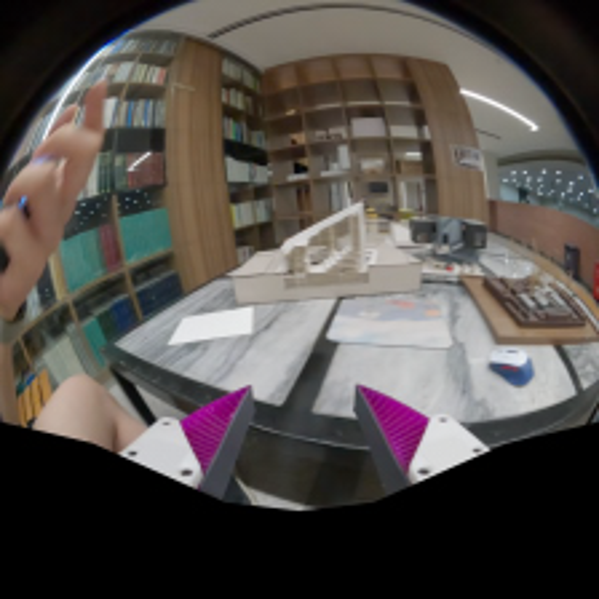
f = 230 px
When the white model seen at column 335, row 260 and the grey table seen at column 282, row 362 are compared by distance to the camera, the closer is the grey table.
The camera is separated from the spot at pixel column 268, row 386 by 35 centimetres.
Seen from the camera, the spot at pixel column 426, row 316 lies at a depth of 49 centimetres.
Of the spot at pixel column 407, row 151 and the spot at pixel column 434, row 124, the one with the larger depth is the spot at pixel column 407, row 151.
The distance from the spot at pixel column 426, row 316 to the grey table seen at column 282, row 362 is 35 centimetres.
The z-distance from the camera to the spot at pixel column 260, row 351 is 44 centimetres.
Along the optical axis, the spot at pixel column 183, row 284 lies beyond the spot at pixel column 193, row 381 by 125 centimetres.
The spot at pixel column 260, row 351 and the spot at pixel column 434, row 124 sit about 318 centimetres from each other.
